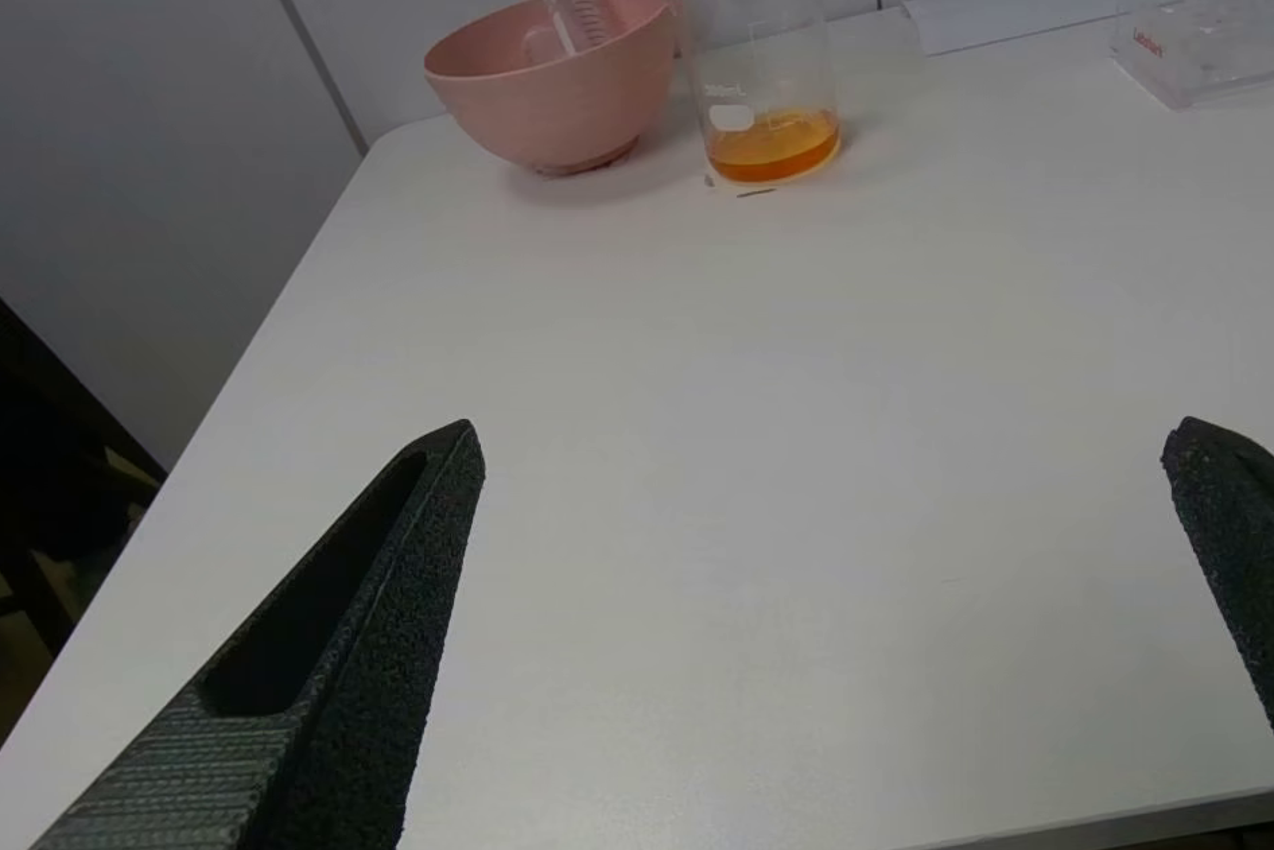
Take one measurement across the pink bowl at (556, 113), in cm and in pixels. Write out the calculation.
Physical size ≈ 12.8 cm
Opposite edges: (436, 92), (669, 80)
Size in pixels = √((669 - 436)² + (92 - 80)²) = 233 px
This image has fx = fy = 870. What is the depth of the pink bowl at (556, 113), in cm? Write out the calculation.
Depth = focal length × physical size / size in pixels = 870 × 12.8 / 233 = 47.8 cm
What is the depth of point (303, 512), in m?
0.347
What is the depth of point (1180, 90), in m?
0.430
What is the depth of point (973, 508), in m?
0.279
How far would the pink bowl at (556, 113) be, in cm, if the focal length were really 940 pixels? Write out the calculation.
Depth = focal length × physical size / size in pixels = 940 × 12.8 / 233 = 51.6 cm
